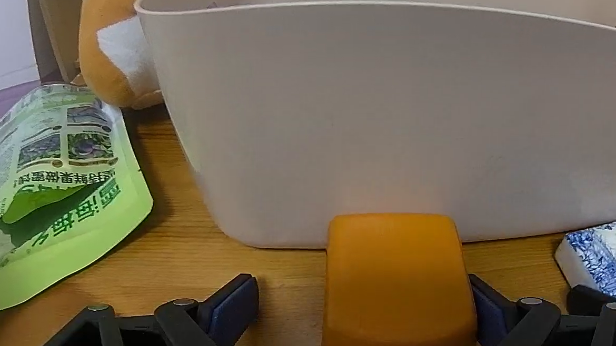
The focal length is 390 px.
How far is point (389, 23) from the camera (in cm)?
9.9
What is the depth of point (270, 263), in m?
0.180
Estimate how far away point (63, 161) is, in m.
0.193
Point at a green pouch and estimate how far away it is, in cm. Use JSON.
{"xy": [42, 200], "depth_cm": 17.9}
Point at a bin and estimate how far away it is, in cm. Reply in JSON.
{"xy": [411, 95], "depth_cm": 11.7}
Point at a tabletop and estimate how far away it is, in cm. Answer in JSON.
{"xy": [190, 221], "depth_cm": 19.9}
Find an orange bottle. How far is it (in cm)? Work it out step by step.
Location: (398, 295)
Edges: (324, 298), (471, 291)
Apparent size = sqrt((471 - 324)**2 + (298 - 291)**2) = 147 px
True size ~ 4.8 cm
Distance = focal length * true size / apparent size = 390 * 4.8 / 147 = 12.7 cm
